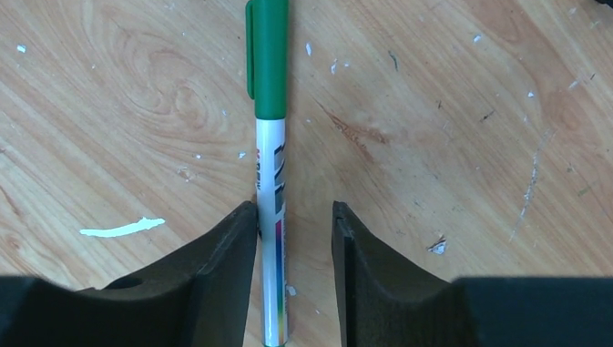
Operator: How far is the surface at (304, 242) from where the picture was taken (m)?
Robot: ~0.157 m
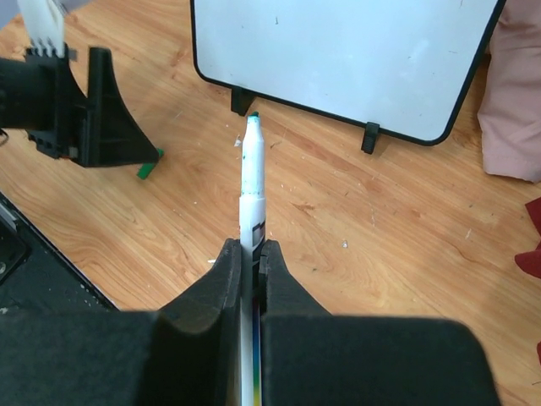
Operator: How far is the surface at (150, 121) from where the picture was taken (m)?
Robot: ~0.464 m
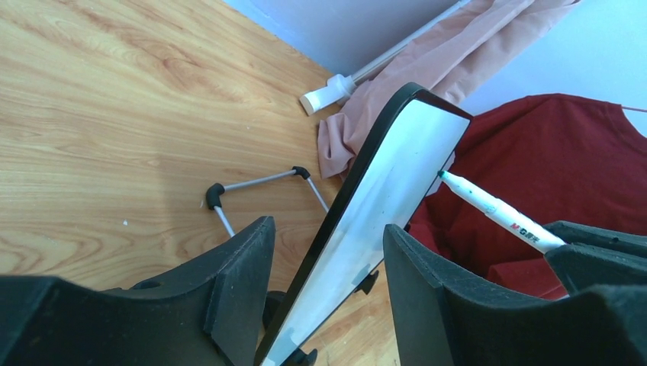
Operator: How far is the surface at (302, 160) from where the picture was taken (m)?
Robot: ~0.430 m
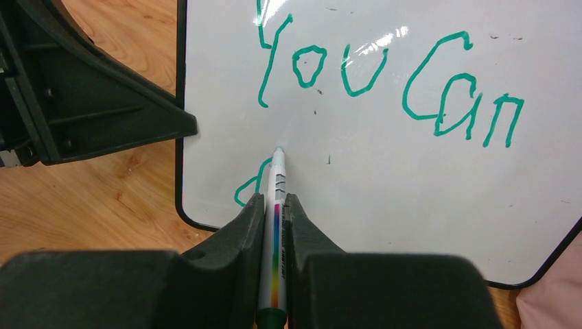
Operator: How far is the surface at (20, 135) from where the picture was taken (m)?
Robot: ~0.159 m
